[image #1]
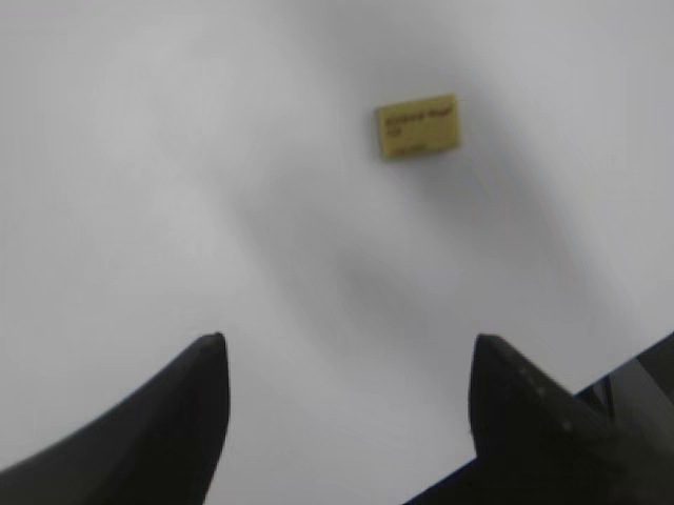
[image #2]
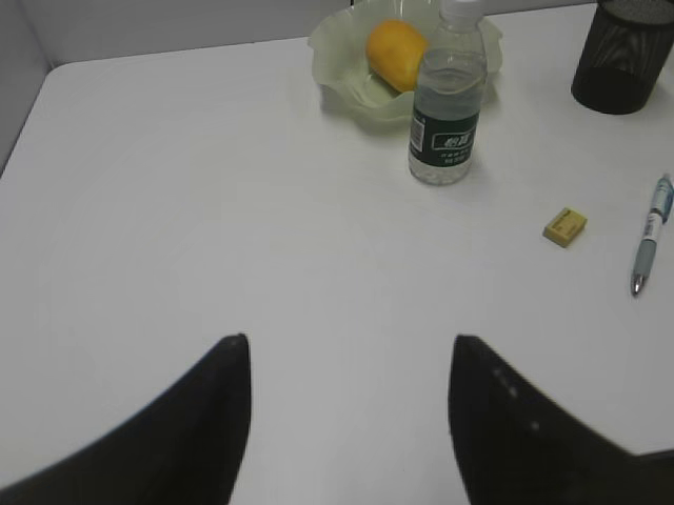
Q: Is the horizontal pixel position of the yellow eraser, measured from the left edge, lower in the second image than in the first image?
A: no
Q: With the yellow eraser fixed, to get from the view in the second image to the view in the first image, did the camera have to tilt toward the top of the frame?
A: no
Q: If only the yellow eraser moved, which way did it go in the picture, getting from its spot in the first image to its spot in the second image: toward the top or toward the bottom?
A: toward the bottom
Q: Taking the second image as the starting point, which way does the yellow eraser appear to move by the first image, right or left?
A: left
